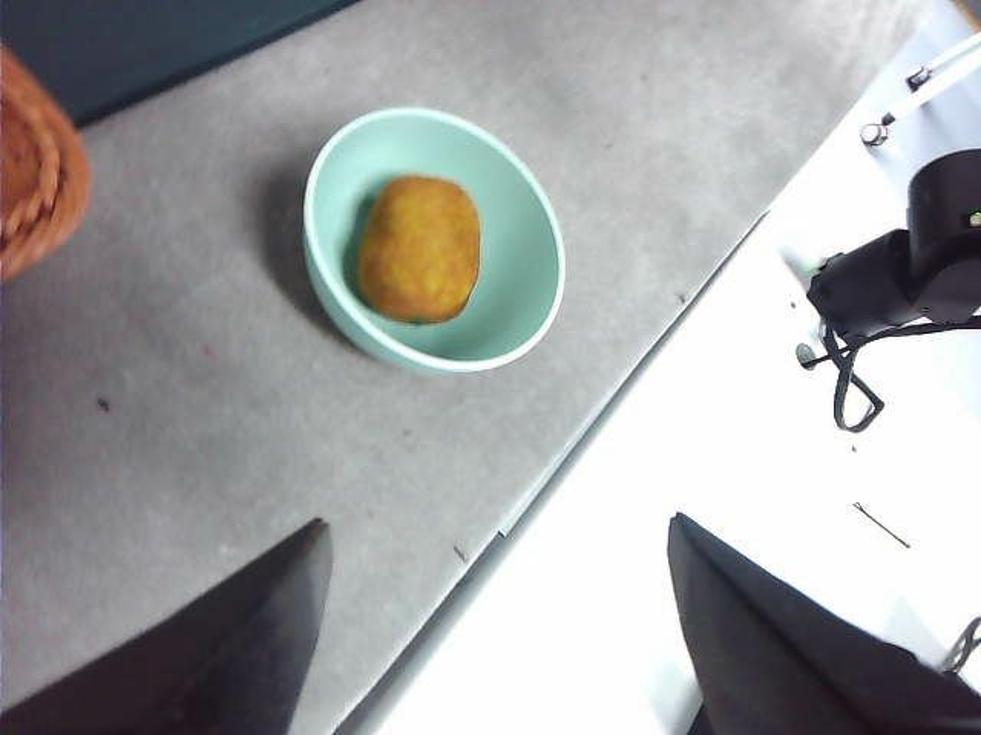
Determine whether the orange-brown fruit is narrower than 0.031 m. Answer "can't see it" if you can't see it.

no

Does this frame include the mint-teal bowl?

yes

